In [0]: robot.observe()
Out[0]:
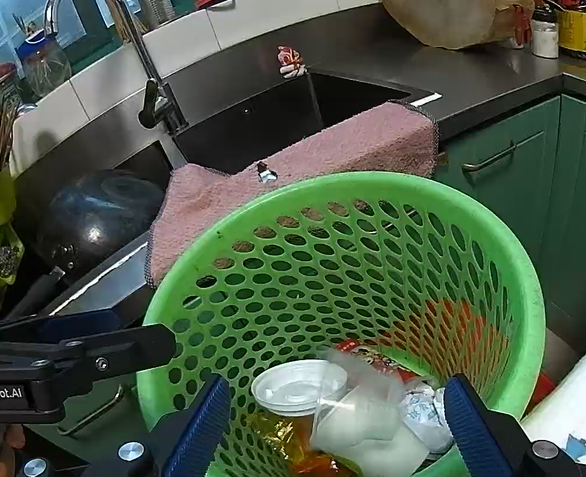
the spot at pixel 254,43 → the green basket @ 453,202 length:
0.692 m.
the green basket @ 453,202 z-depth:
0.247 m.
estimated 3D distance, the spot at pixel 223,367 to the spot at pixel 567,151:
0.729 m.
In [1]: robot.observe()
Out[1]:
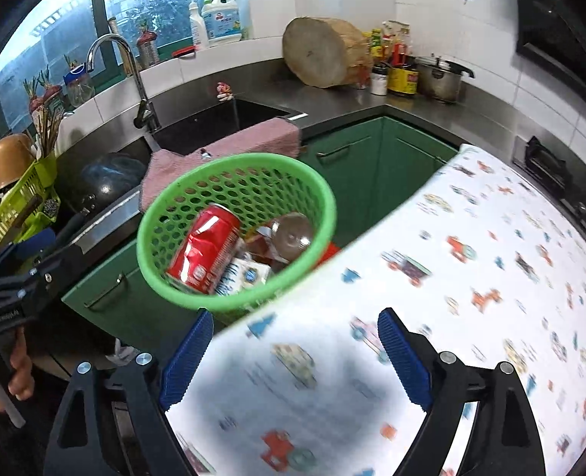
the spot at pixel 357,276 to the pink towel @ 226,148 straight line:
0.376 m.
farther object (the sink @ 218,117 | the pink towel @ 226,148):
The sink.
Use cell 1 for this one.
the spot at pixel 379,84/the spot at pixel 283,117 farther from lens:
The spot at pixel 379,84.
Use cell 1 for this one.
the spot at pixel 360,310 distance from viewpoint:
0.205 m.
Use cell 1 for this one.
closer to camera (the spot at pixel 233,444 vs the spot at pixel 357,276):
The spot at pixel 233,444.
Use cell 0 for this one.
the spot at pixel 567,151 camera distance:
0.562 m.
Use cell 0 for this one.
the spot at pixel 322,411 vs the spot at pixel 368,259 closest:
The spot at pixel 322,411.
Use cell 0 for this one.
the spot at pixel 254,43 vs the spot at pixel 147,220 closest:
The spot at pixel 147,220.
